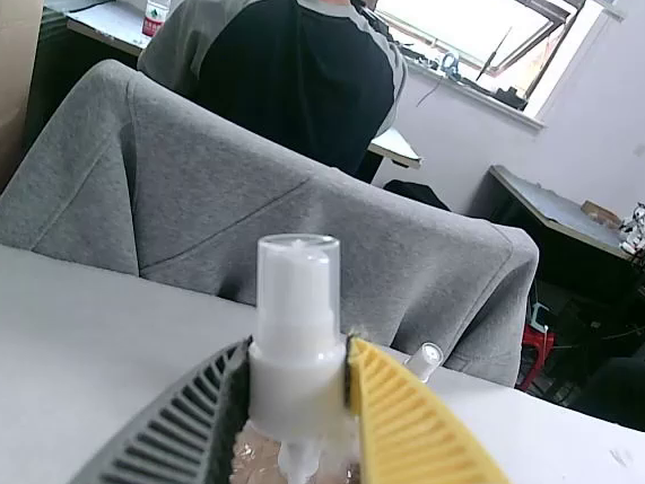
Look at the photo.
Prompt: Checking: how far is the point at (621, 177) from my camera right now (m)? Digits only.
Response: 2.51

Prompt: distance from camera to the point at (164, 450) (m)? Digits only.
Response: 0.09

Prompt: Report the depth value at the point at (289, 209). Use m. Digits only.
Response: 0.48

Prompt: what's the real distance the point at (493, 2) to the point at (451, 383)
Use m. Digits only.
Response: 1.97

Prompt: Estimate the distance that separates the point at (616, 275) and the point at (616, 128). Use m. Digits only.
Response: 0.81

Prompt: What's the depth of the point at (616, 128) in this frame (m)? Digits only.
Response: 2.41

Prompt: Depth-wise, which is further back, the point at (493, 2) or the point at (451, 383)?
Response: point at (493, 2)

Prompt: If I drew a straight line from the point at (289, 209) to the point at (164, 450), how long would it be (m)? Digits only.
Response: 0.40

